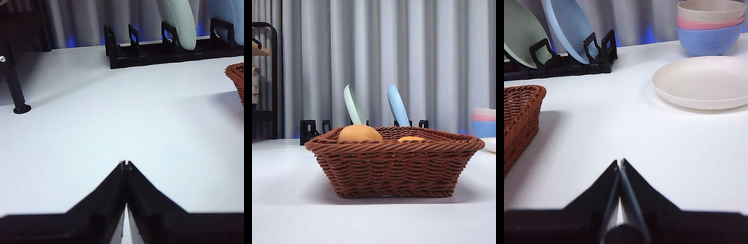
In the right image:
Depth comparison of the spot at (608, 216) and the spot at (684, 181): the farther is the spot at (684, 181).
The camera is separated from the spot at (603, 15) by 74.3 centimetres.
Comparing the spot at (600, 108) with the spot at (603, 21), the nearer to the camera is the spot at (600, 108).
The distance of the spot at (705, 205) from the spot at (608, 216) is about 17.3 centimetres.
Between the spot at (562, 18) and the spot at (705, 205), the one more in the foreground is the spot at (705, 205).
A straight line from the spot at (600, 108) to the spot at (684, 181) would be 22.4 centimetres long.
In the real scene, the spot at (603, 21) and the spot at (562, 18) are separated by 22.7 centimetres, point to point.
